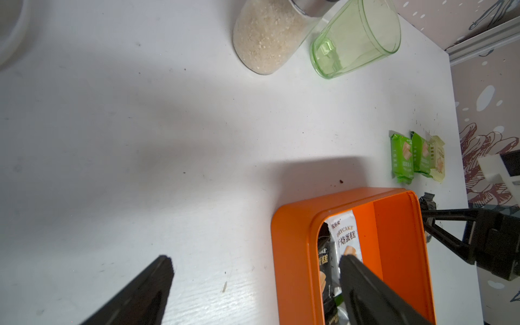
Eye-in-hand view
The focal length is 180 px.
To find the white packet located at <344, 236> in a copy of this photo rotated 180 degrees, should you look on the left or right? left
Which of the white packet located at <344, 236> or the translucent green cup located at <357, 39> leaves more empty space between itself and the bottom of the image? the translucent green cup
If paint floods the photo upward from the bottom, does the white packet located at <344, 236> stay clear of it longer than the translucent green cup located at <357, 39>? no
